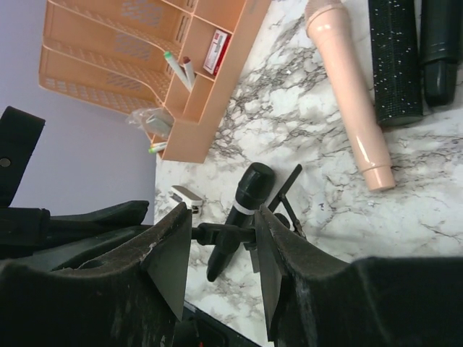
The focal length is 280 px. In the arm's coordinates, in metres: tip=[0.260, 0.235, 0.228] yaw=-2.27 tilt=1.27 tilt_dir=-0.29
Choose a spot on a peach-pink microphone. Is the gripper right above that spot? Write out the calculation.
Peach-pink microphone: at (327, 16)
Going straight down, the gripper lands at: (401, 219)
Gap right in the picture ≈ -0.027 m
Gap up in the picture ≈ 0.220 m
Picture right, in the arm's axes = (cos(yaw), sin(yaw)) = (cos(-2.27), sin(-2.27)) = (-0.644, -0.765)
Picture up, in the arm's axes = (-sin(yaw), cos(yaw)) = (0.765, -0.644)
Move = gap right × picture right + gap up × picture up = -0.027 × (-0.644, -0.765) + 0.220 × (0.765, -0.644) = (0.186, -0.121) m
New position = tip + move = (0.260, 0.235) + (0.186, -0.121) = (0.446, 0.114) m
Length of the move = √(0.186² + (-0.121)²) = 0.222 m
Lined up (within 0.02 m)? 0.222 ≥ 0.02, so no
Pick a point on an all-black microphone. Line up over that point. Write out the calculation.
All-black microphone: at (256, 183)
Going straight down, the gripper lands at: (401, 219)
Gap right in the picture ≈ -0.164 m
Gap up in the picture ≈ 0.054 m
Picture right, in the arm's axes = (cos(yaw), sin(yaw)) = (cos(-2.27), sin(-2.27)) = (-0.644, -0.765)
Picture up, in the arm's axes = (-sin(yaw), cos(yaw)) = (0.765, -0.644)
Move = gap right × picture right + gap up × picture up = -0.164 × (-0.644, -0.765) + 0.054 × (0.765, -0.644) = (0.147, 0.091) m
New position = tip + move = (0.260, 0.235) + (0.147, 0.091) = (0.407, 0.326) m
Length of the move = √(0.147² + 0.091²) = 0.173 m
Lined up before the move (within 0.02 m)? 0.173 ≥ 0.02, so no
